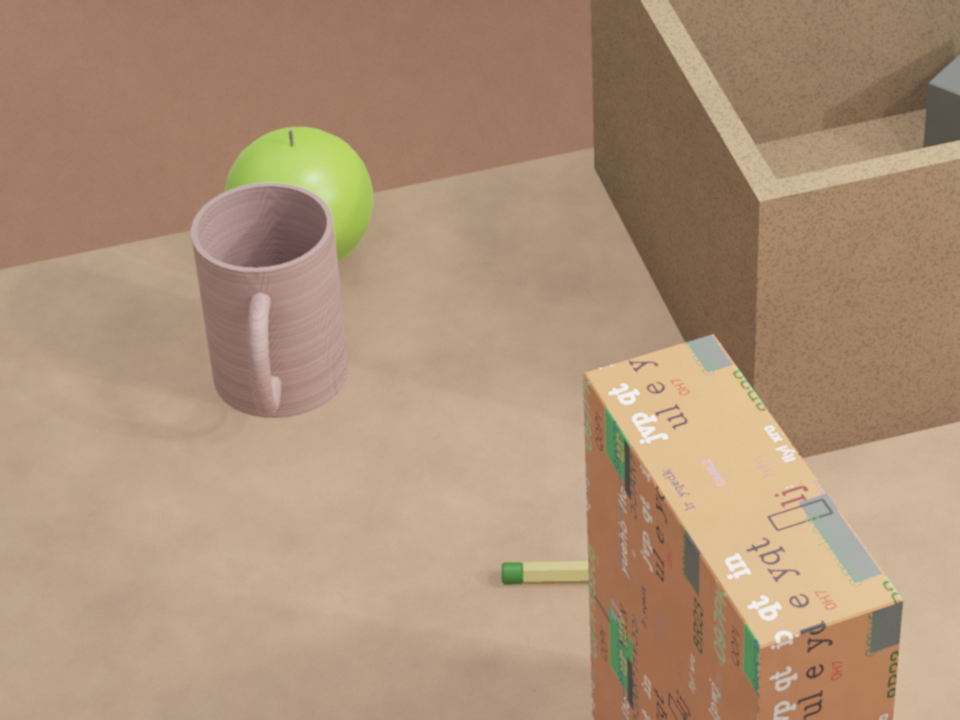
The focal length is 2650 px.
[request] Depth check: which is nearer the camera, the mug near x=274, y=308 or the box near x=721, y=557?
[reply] box
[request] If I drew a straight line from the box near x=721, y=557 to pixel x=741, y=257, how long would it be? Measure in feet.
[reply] 1.0
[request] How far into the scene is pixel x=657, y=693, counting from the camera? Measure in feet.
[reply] 3.6
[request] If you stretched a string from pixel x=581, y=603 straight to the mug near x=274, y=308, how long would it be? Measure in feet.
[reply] 0.7
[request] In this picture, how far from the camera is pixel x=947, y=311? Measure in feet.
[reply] 4.2
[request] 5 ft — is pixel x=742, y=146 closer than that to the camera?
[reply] yes
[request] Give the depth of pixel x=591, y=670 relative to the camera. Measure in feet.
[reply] 3.9
